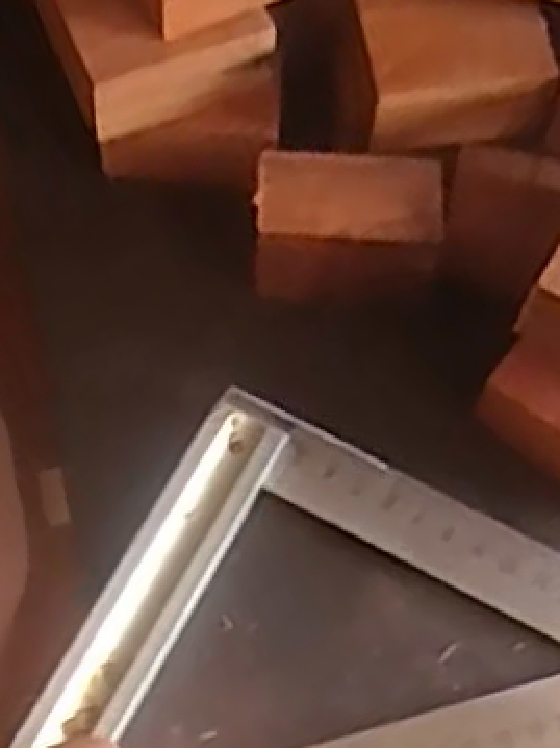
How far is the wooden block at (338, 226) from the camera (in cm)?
39.9
